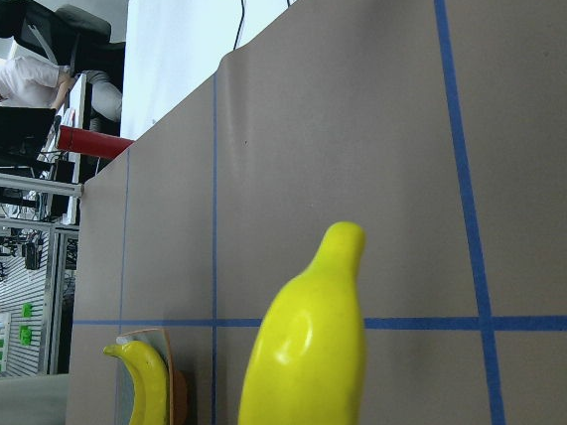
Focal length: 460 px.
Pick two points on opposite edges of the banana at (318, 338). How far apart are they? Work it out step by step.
Physical span: about 2.9 cm
Edge pixels: (258, 332), (365, 344)
Span in the image = sqrt((365 - 258)^2 + (344 - 332)^2) = 108 px
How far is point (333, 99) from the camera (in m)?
0.538
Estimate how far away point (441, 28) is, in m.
0.425
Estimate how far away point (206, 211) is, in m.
0.733
